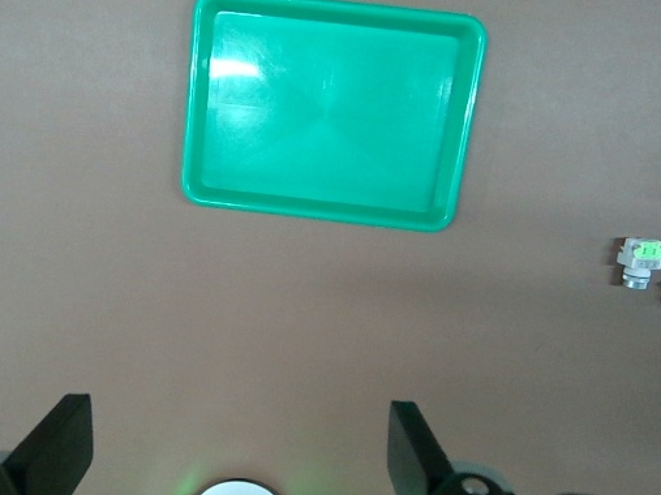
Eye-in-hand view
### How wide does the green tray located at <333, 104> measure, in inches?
Close to 13.3 in.

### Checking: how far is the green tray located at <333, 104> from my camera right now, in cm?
61.7 cm from the camera.

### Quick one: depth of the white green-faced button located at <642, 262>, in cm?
It's about 62.0 cm away.

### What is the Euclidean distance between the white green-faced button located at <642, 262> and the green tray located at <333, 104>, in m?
I get 0.429 m.

